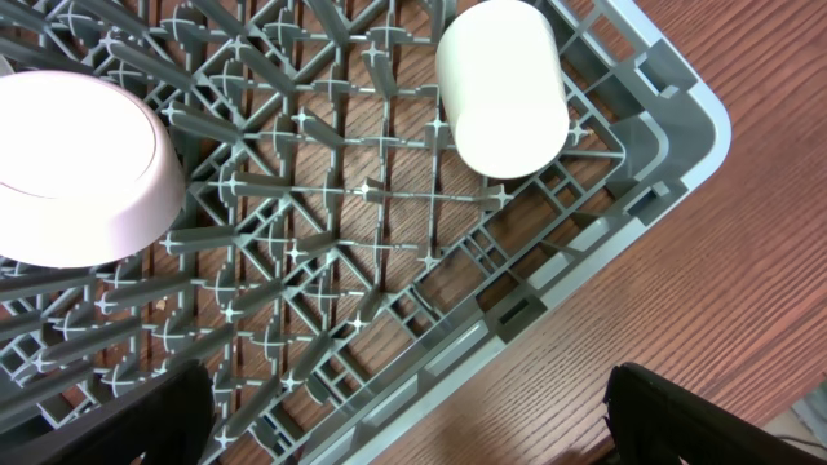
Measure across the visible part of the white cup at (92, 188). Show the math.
Actual size ≈ 11.1 cm
Endpoints: (92, 78), (92, 264)
Size in pixels = 264 − 78 = 186 px
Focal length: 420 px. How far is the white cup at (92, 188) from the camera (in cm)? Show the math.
Distance = focal length × actual size / size in pixels = 420 × 11.1 / 186 = 25.1 cm
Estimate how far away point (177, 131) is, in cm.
30.8
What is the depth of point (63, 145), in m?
0.226
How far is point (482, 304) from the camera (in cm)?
29.6
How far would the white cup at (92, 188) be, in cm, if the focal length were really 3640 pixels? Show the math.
Distance = focal length × actual size / size in pixels = 3640 × 11.1 / 186 = 217.2 cm
